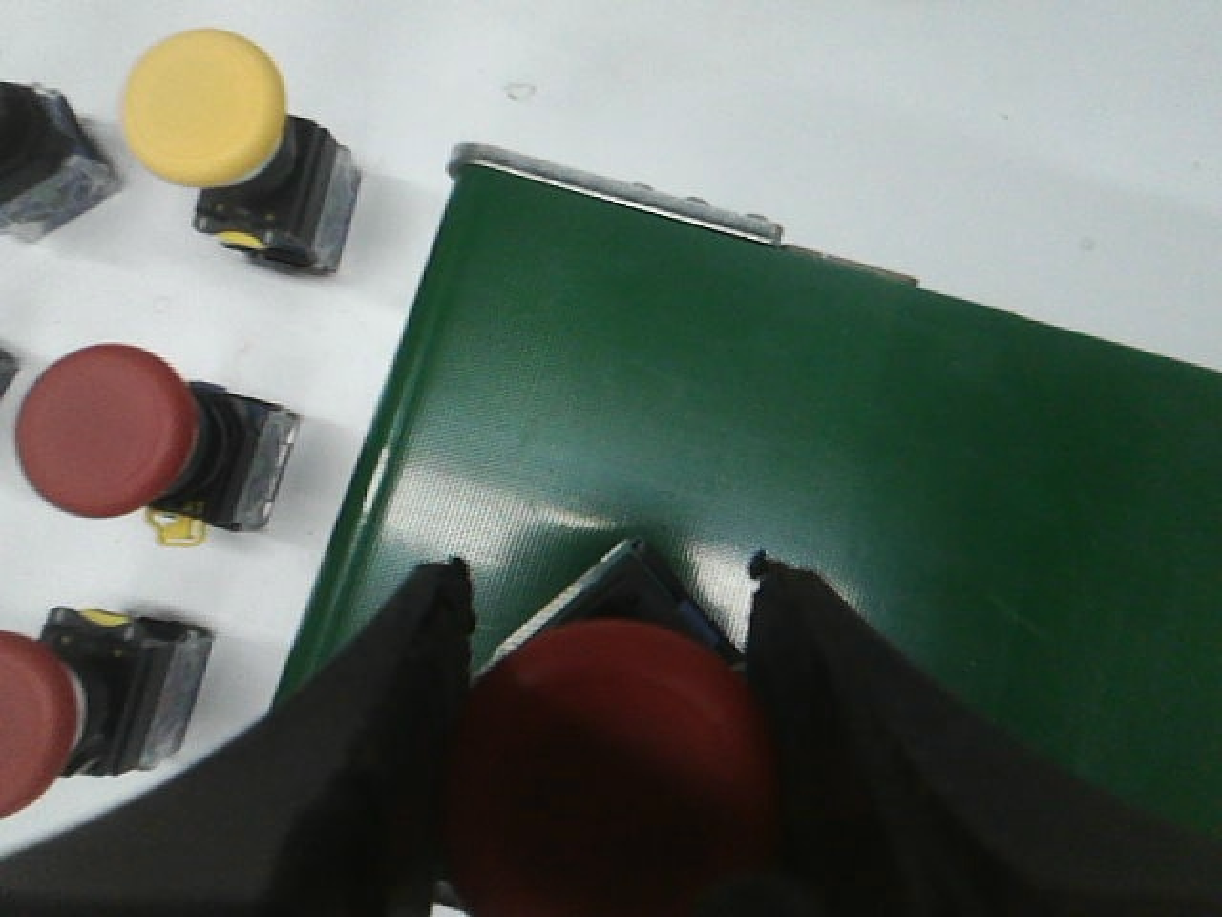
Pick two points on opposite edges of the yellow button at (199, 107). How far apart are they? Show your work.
Physical size ≈ 3.6 cm
Edges: (125, 107), (285, 107)
Size in the image = 285 - 125 = 160 px
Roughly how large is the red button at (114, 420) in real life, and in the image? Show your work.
Physical size ≈ 3.7 cm
Edges: (48, 500), (163, 362)
Size in the image = √((163 - 48)² + (500 - 362)²) = 180 px
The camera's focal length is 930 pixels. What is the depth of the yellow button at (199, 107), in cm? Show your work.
Distance = focal length · physical size / size in the image = 930 · 3.6 / 160 = 20.9 cm
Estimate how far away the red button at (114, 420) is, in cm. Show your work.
Distance = focal length · physical size / size in the image = 930 · 3.7 / 180 = 19.1 cm
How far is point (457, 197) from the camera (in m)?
0.22
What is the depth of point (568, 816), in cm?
10.3
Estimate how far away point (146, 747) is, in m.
0.24
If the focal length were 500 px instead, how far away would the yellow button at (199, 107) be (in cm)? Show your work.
Distance = focal length · physical size / size in the image = 500 · 3.6 / 160 = 11.2 cm
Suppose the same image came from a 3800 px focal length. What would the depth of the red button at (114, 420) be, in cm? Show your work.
Distance = focal length · physical size / size in the image = 3800 · 3.7 / 180 = 78.1 cm
